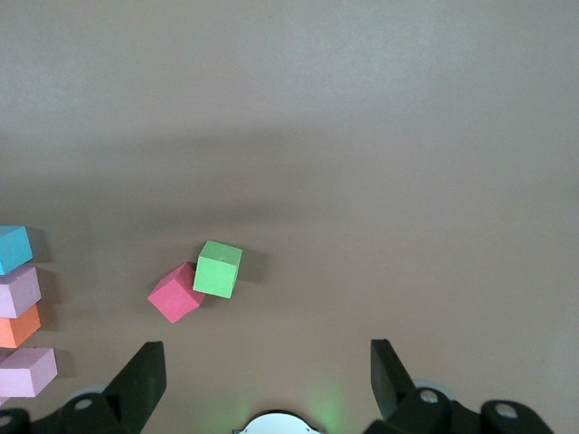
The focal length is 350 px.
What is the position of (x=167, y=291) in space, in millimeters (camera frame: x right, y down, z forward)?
(-192, 113, 541)

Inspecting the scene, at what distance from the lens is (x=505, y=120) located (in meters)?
0.503

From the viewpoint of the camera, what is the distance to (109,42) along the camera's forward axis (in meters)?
0.482

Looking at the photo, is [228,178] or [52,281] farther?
[52,281]

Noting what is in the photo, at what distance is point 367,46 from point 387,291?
15.18 inches

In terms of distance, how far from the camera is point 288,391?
675mm

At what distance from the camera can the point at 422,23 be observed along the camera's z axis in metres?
0.465

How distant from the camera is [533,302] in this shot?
59.8 cm

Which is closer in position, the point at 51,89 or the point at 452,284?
the point at 51,89

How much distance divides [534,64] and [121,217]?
651mm

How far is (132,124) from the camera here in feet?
1.697

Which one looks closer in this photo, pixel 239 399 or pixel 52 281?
pixel 52 281

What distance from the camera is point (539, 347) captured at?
628 mm

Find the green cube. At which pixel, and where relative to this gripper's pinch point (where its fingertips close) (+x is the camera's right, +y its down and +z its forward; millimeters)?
(217, 268), offset (-101, 16, 363)

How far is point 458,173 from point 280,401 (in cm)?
53.2

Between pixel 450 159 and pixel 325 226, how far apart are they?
0.705ft

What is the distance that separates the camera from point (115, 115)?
51.4 cm

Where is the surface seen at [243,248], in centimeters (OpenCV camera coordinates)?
(-7.9, 4.9, 57.9)

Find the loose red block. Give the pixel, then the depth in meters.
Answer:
[175, 292], 0.541 meters
